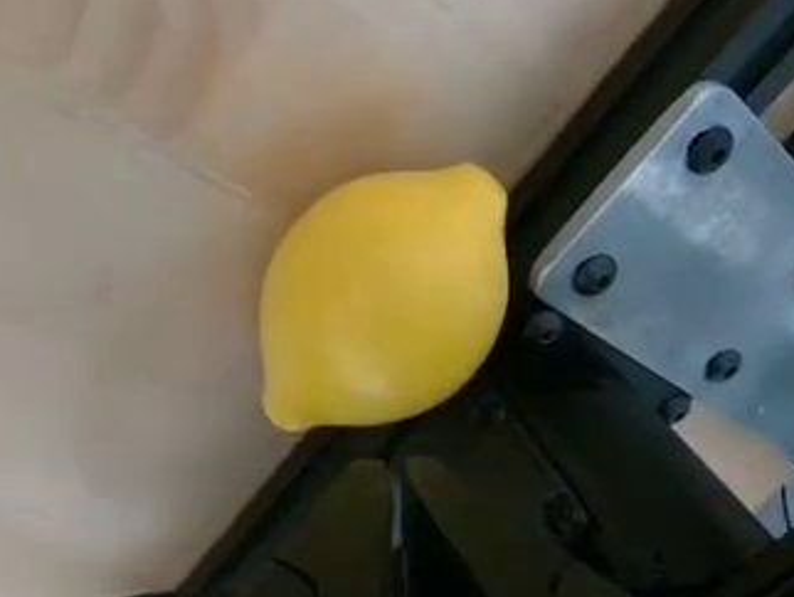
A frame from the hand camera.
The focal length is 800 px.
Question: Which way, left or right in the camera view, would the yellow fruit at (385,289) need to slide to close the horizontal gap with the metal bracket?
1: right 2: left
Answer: 1

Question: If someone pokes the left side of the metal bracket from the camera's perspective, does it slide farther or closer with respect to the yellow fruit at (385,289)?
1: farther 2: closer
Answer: 1

